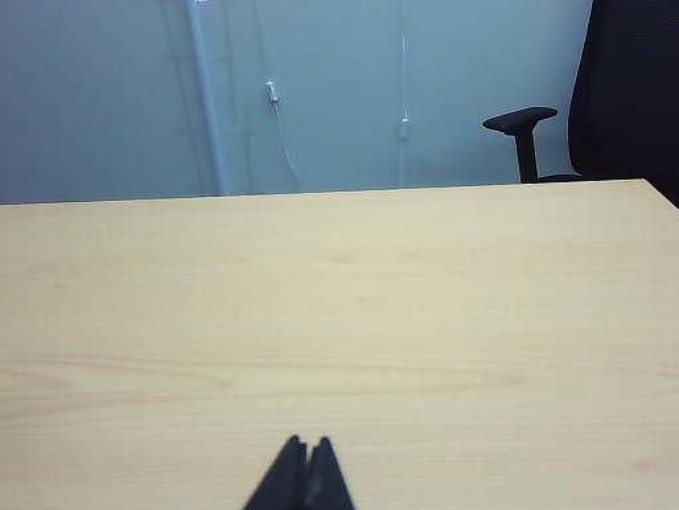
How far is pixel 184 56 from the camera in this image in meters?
1.841

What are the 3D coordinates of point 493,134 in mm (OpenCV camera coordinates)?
(477, -375, 1831)

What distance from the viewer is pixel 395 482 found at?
1.044 ft

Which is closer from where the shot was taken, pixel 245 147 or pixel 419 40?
pixel 419 40

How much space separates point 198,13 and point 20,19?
54.8 cm

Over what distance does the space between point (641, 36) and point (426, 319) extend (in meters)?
1.311

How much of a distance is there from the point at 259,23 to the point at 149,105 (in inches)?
17.56

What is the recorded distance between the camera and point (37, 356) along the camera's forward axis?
46.3 centimetres

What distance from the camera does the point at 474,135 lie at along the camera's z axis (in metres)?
1.839

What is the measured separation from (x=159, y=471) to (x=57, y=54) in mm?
1866

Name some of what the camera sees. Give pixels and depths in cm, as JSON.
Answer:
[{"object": "table", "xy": [336, 312], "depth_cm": 47.8}, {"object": "chair", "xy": [678, 61], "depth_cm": 136.4}]

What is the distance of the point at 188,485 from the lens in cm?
33.2

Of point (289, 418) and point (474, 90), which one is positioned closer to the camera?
point (289, 418)

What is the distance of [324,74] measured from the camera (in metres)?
1.817

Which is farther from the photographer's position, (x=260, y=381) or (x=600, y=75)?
(x=600, y=75)

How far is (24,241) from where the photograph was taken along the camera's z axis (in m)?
0.677

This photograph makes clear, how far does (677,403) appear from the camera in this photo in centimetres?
35.0

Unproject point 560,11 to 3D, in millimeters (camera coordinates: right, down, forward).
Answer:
(629, -693, 1660)
